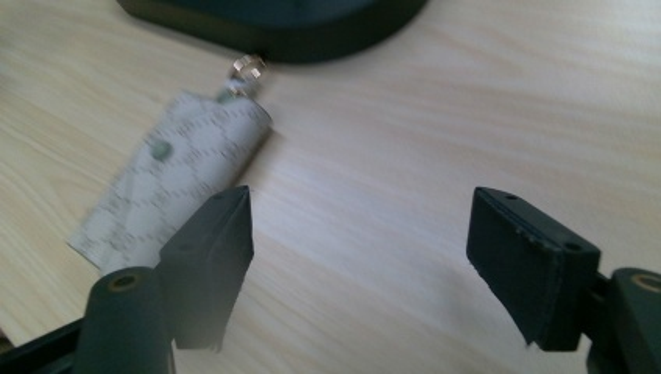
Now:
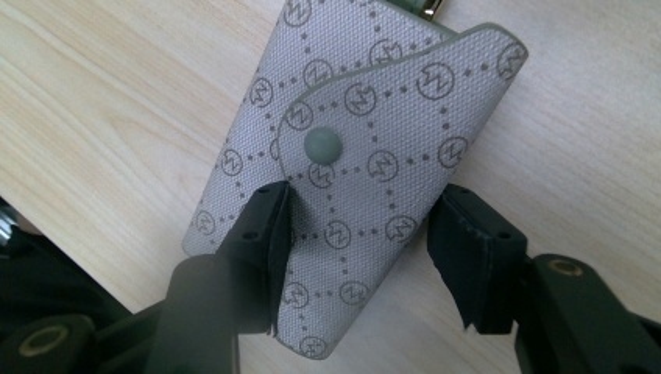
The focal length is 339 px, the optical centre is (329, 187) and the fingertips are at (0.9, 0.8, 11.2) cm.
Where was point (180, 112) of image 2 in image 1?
[102, 173]
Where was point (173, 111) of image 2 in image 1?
[99, 173]
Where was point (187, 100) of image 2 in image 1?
[109, 166]
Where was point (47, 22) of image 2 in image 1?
[39, 138]
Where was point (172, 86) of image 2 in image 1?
[102, 160]
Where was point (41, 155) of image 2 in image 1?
out of view
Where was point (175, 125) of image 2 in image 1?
[98, 180]
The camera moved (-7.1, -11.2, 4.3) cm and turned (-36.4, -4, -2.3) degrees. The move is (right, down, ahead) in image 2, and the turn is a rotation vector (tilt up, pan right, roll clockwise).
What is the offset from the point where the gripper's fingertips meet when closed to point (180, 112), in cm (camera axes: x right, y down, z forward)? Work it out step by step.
Match in image 1: (102, 173)
Lens distortion: small
With the camera's turn undone = (102, 173) rotated by (36.4, 4, 2.3) degrees = (83, -90)
Disparity in y = -90 - 112 = -202 px
Pixels from centre = -90 - 187 = -277 px
Depth = (focal length × move down - pixels from centre × move ahead) / disparity = (339 × (-11.2) - (-277) × 4.3) / (-202) = (-3796.8 - (-1191.1)) / (-202) = -2605.7 / (-202) = 12.9 cm
Right of the camera = (x - centre x) × depth / focal length = (180 - 329) × 12.9 / 339 = -5.7 cm
Down from the camera = (y - centre y) × depth / focal length = (112 - 187) × 12.9 / 339 = -2.9 cm
From the fingertips = (right, down, depth) - fingertips = (-5.7, -2.9, 12.9) - (0.9, 0.8, 11.2) = (-6.6, -3.7, 1.7) cm
Would the fingertips close on that exact spot? no
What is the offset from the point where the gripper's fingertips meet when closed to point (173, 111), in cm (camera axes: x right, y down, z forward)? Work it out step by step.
Match in image 1: (99, 173)
Lens distortion: small
With the camera's turn undone = (99, 173) rotated by (36.4, 4, 2.3) degrees = (80, -90)
Disparity in y = -90 - 111 = -201 px
Pixels from centre = -90 - 187 = -277 px
Depth = (focal length × move down - pixels from centre × move ahead) / disparity = (339 × (-11.2) - (-277) × 4.3) / (-201) = (-3796.8 - (-1191.1)) / (-201) = -2605.7 / (-201) = 13.0 cm
Right of the camera = (x - centre x) × depth / focal length = (173 - 329) × 13.0 / 339 = -6.0 cm
Down from the camera = (y - centre y) × depth / focal length = (111 - 187) × 13.0 / 339 = -2.9 cm
From the fingertips = (right, down, depth) - fingertips = (-6.0, -2.9, 13.0) - (0.9, 0.8, 11.2) = (-6.9, -3.7, 1.8) cm
Would the fingertips close on that exact spot? no
